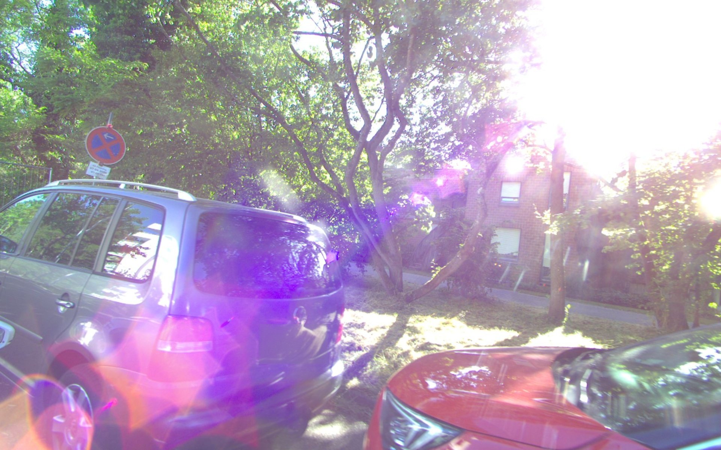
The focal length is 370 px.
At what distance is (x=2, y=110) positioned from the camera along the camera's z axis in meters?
11.3

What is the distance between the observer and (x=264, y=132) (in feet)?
24.8

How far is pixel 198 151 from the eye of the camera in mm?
7186

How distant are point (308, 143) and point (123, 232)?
251 inches

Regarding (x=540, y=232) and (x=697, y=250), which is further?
(x=540, y=232)

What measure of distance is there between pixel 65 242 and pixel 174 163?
17.6ft

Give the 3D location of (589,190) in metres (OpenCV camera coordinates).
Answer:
(10.34, -1.95, 16.82)

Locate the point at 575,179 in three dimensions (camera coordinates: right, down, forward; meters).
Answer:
(9.88, -2.48, 17.12)

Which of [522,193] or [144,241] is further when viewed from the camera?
[522,193]

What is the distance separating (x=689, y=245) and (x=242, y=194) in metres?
8.83

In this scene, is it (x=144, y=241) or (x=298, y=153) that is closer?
(x=144, y=241)

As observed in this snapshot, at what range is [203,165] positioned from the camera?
781cm

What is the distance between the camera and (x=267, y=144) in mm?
8237

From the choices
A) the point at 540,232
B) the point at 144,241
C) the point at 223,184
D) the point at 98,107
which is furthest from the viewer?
the point at 540,232

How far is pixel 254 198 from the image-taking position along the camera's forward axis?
767 centimetres

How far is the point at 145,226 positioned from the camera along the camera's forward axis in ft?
6.85

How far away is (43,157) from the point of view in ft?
40.6

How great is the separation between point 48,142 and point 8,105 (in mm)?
2561

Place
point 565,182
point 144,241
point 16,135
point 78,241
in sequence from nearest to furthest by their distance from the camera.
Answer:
1. point 144,241
2. point 78,241
3. point 565,182
4. point 16,135

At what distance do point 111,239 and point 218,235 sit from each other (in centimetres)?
67

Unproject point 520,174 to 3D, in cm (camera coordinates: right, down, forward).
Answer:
(782, -292, 1835)

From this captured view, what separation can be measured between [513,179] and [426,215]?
10.5 metres

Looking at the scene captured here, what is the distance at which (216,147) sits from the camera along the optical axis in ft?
27.4
